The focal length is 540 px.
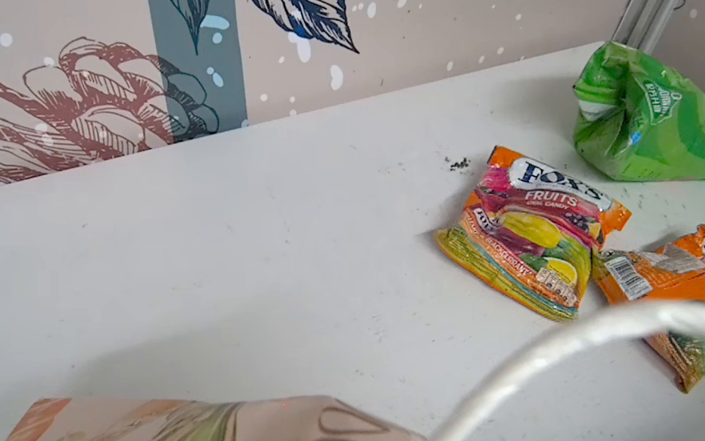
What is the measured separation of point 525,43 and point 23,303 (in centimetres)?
67.1

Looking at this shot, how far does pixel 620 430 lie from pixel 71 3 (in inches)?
21.68

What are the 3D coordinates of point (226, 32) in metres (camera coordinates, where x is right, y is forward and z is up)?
(-0.131, 0.558, 0.176)

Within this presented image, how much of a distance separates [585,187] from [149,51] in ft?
1.410

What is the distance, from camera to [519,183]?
0.547 m

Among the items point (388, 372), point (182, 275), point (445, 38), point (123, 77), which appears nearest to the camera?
point (388, 372)

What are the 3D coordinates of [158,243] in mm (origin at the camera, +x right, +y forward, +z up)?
(-179, 475, -20)

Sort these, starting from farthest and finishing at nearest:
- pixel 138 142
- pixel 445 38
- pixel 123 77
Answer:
pixel 445 38 > pixel 138 142 > pixel 123 77

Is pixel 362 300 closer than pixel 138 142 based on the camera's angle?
Yes

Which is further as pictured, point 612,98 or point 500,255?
point 612,98

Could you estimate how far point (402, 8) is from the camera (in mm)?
649

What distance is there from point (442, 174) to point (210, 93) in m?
0.259

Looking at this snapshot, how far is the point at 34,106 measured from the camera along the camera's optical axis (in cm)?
49.8

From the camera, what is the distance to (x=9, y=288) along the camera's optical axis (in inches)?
16.64

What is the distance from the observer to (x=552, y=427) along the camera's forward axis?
0.403 meters

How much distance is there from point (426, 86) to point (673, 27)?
0.364 metres

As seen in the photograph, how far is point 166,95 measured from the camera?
56.1 centimetres

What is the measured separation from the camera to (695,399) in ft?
1.430

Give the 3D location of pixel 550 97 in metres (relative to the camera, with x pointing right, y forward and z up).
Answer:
(0.234, 0.708, 0.135)

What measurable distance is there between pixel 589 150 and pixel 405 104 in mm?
203

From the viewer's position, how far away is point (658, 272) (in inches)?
18.34

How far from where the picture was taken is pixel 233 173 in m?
0.552

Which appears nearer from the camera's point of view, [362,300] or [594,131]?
[362,300]
